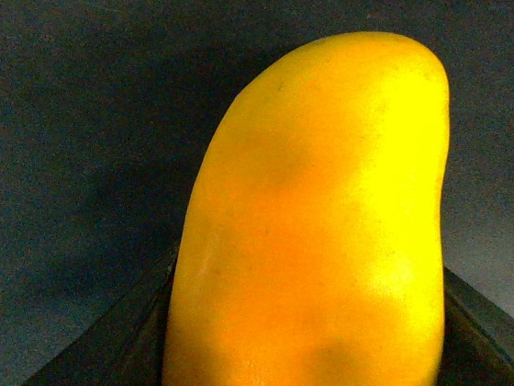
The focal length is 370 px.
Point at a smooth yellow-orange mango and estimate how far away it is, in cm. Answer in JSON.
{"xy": [308, 282], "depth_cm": 6.4}
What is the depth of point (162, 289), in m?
0.079
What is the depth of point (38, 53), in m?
0.137
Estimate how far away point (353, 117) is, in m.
0.067
